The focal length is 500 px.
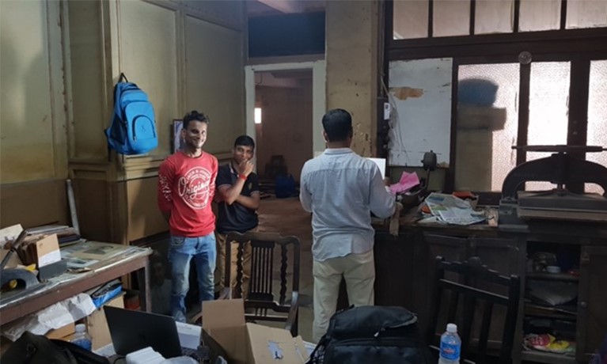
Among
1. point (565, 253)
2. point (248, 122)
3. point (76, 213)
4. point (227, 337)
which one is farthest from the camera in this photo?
point (248, 122)

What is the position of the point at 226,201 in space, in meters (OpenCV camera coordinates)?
(-0.48, 0.12, 3.10)

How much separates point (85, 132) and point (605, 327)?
3.19 meters

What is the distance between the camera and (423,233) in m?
2.71

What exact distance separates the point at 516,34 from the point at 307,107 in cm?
732

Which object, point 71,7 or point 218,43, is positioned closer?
point 71,7

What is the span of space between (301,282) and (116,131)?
2187 millimetres

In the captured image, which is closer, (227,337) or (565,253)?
(227,337)

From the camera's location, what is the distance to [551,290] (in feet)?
8.76

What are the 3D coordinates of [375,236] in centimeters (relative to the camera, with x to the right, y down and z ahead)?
(41, 31, 280)

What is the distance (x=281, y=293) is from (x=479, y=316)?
1115 millimetres

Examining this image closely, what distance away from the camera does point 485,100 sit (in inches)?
146

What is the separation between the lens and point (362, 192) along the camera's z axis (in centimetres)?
238

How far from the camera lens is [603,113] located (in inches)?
137

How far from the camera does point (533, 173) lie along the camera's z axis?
106 inches

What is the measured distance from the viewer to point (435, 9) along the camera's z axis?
3758 millimetres

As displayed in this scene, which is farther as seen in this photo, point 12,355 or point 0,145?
point 0,145

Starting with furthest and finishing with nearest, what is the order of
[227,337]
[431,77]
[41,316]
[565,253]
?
1. [431,77]
2. [565,253]
3. [41,316]
4. [227,337]

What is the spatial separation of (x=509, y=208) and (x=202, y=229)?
1748 millimetres

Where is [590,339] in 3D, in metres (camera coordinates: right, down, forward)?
(1.46, 0.80, 2.53)

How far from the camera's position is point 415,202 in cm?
318

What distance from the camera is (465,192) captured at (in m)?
3.49

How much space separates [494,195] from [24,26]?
3.33 metres
